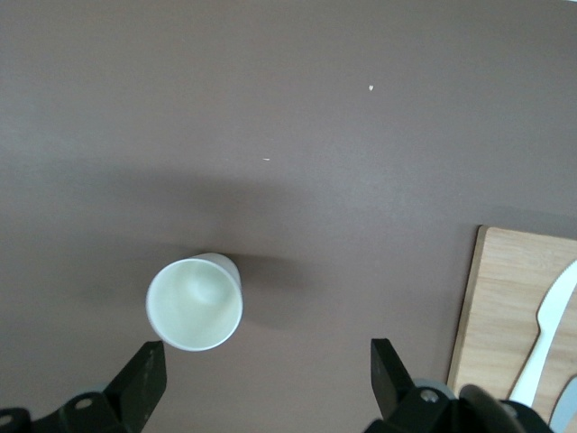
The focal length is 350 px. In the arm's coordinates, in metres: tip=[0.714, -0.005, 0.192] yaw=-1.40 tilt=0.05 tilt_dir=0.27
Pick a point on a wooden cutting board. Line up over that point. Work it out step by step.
Wooden cutting board: at (516, 266)
Spot straight below the gripper: (279, 264)
Gap right in the picture ≈ 0.235 m
Gap up in the picture ≈ -0.001 m
Picture right, in the arm's axes = (cos(yaw), sin(yaw)) = (cos(-1.40), sin(-1.40)) = (0.170, -0.985)
Picture up, in the arm's axes = (-sin(yaw), cos(yaw)) = (0.985, 0.170)
Move = gap right · picture right + gap up · picture up = 0.235 · (0.170, -0.985) + (-0.001) · (0.985, 0.170) = (0.039, -0.232) m
Target = tip + move = (0.714, -0.005) + (0.039, -0.232) = (0.753, -0.237) m
Distance to move = √(0.039² + (-0.232)²) = 0.235 m
Lined up to begin with (within 0.02 m)? 0.235 ≥ 0.02, so no
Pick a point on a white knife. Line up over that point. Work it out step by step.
White knife: at (554, 304)
Spot straight below the gripper: (279, 264)
Gap right in the picture ≈ 0.274 m
Gap up in the picture ≈ -0.040 m
Picture right, in the arm's axes = (cos(yaw), sin(yaw)) = (cos(-1.40), sin(-1.40)) = (0.170, -0.985)
Picture up, in the arm's axes = (-sin(yaw), cos(yaw)) = (0.985, 0.170)
Move = gap right · picture right + gap up · picture up = 0.274 · (0.170, -0.985) + (-0.040) · (0.985, 0.170) = (0.007, -0.277) m
Target = tip + move = (0.714, -0.005) + (0.007, -0.277) = (0.721, -0.282) m
Distance to move = √(0.007² + (-0.277)²) = 0.277 m
Lined up to begin with (within 0.02 m)? 0.277 ≥ 0.02, so no
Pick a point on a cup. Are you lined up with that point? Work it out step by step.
Cup: at (193, 297)
Spot straight below the gripper: (279, 264)
Gap right in the picture ≈ -0.086 m
Gap up in the picture ≈ -0.031 m
Picture right, in the arm's axes = (cos(yaw), sin(yaw)) = (cos(-1.40), sin(-1.40)) = (0.170, -0.985)
Picture up, in the arm's axes = (-sin(yaw), cos(yaw)) = (0.985, 0.170)
Move = gap right · picture right + gap up · picture up = -0.086 · (0.170, -0.985) + (-0.031) · (0.985, 0.170) = (-0.045, 0.079) m
Target = tip + move = (0.714, -0.005) + (-0.045, 0.079) = (0.669, 0.074) m
Distance to move = √((-0.045)² + 0.079²) = 0.091 m
Lined up (within 0.02 m)? 0.091 ≥ 0.02, so no
